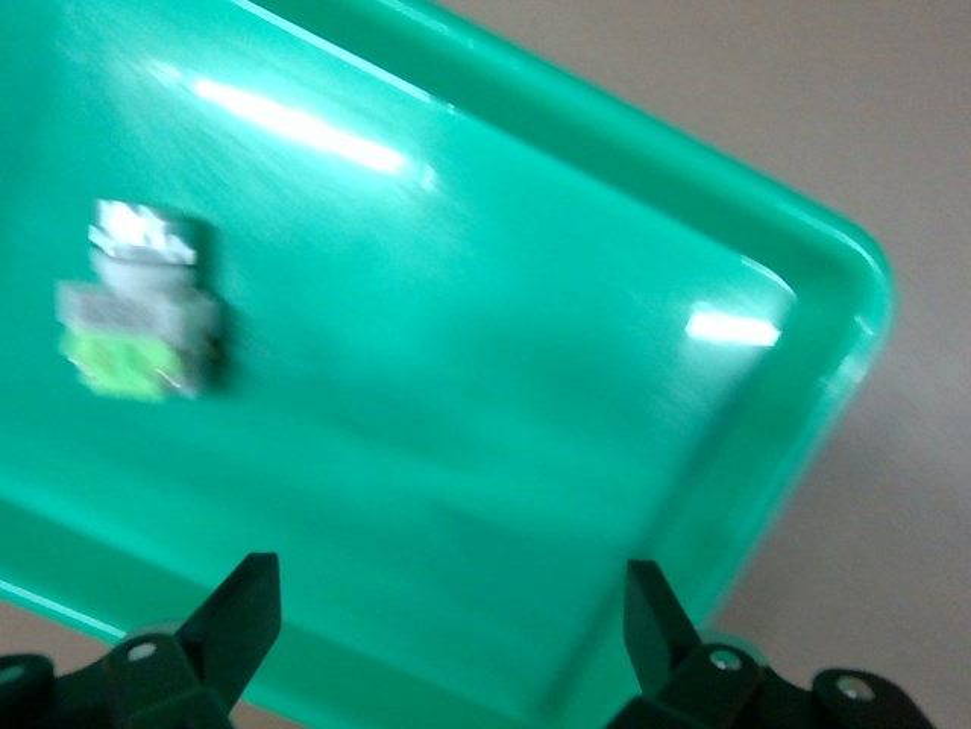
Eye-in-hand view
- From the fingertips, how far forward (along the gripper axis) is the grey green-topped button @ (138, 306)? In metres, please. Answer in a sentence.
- The forward offset of the grey green-topped button @ (138, 306) from the gripper's fingertips along the tool axis is 0.032 metres.
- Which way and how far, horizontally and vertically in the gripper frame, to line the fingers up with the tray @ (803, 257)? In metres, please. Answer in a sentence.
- To line the gripper up with the tray @ (803, 257) in its own frame, it should move 0.118 metres right and 0.098 metres up.
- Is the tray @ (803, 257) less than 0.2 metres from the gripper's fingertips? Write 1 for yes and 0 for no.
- 1
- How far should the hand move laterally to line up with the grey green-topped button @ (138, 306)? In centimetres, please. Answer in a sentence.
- The lateral move that lines the hand up with the grey green-topped button @ (138, 306) is 10.4 centimetres left.
